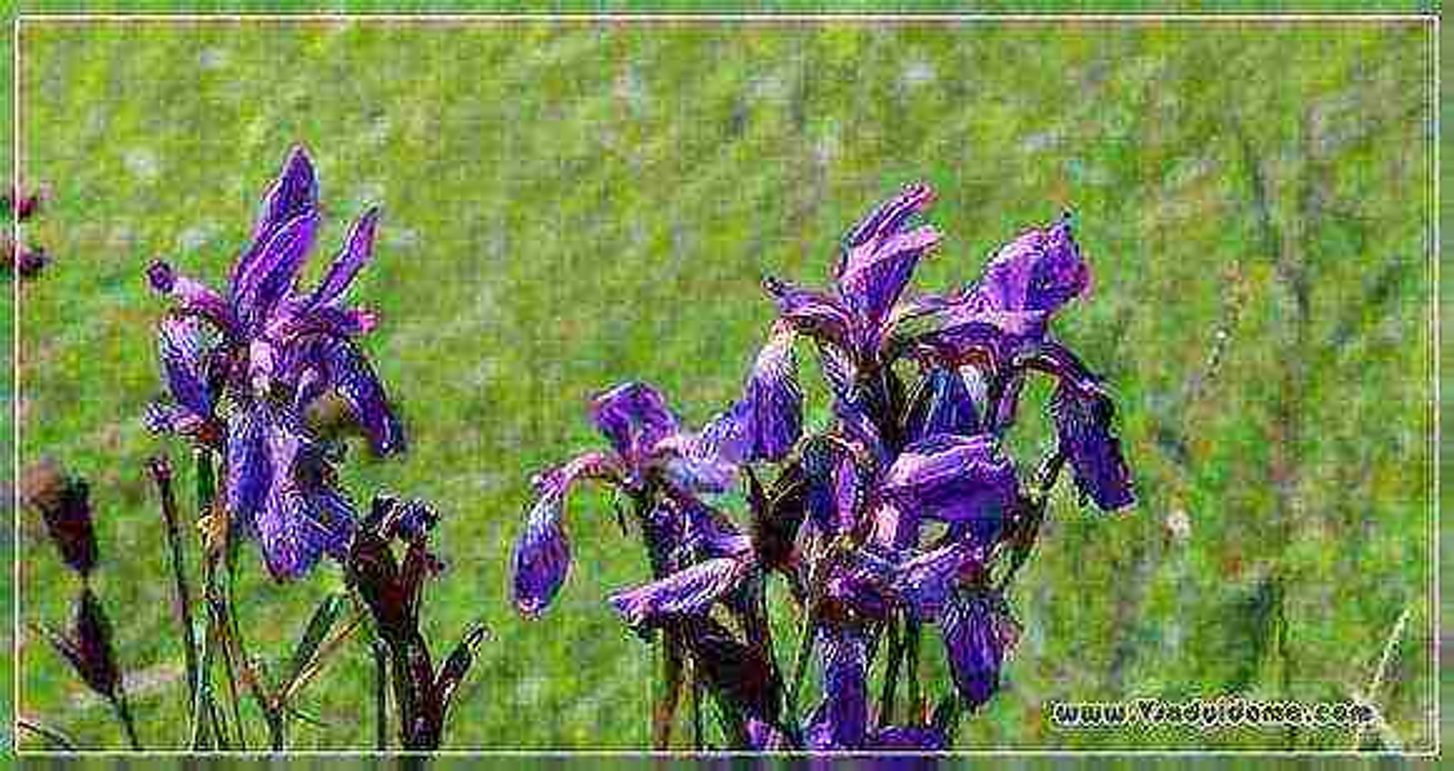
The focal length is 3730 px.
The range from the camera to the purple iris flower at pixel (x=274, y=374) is 93.3 cm.
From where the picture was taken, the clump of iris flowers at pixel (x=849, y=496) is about 89.0 cm away.
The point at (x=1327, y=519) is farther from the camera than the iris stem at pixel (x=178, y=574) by 27.2 cm.
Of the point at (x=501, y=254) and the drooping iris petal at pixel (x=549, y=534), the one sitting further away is the point at (x=501, y=254).
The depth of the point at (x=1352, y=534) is 120.1 cm.
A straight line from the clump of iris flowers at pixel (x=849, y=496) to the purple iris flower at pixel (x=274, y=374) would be 15.2 cm long.
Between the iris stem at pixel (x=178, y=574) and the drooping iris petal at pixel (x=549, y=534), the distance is 9.4 cm.
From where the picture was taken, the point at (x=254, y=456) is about 93.0 cm away.
